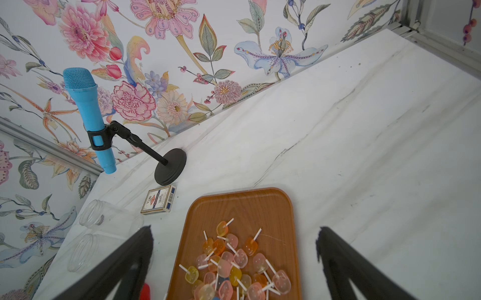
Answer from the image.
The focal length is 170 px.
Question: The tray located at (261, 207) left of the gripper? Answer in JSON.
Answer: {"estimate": false}

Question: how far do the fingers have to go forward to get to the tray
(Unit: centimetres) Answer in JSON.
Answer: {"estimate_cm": 15.7}

